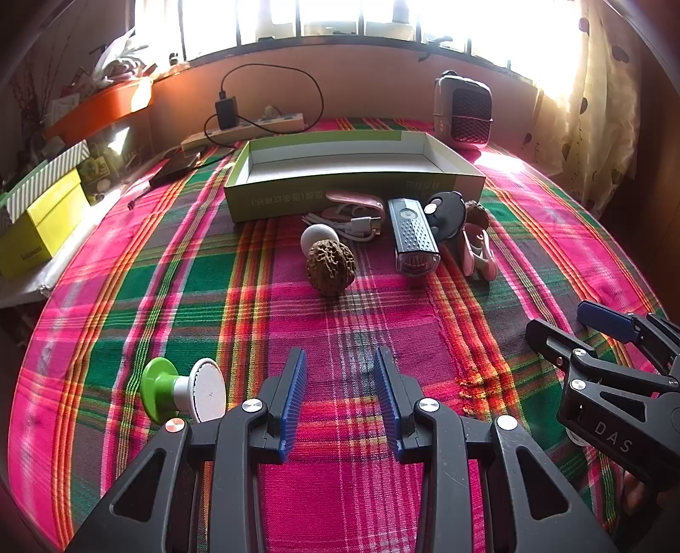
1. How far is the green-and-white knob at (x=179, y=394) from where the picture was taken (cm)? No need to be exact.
about 9 cm
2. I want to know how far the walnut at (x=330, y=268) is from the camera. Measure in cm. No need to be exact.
about 14 cm
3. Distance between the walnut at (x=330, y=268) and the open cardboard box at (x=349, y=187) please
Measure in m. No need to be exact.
about 0.10 m
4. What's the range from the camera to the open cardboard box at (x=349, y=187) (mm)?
about 206 mm
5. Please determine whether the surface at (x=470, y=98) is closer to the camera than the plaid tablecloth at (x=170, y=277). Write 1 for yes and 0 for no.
0
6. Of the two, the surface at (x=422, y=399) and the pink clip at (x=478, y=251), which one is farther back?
the pink clip at (x=478, y=251)
